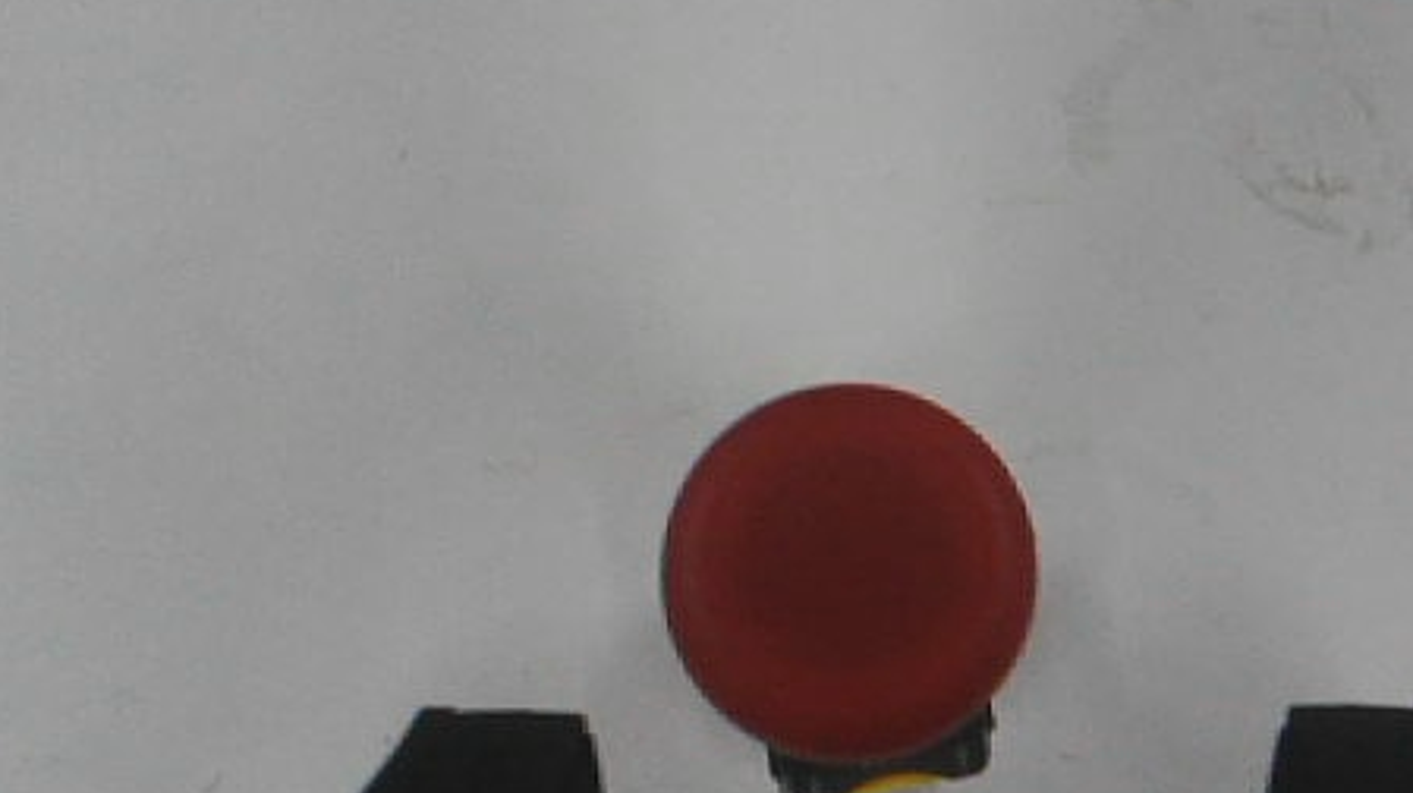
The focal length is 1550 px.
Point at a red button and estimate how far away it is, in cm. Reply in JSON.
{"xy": [848, 558], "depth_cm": 16.2}
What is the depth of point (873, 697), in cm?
15.4
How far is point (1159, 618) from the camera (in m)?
0.231
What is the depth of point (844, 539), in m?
0.162
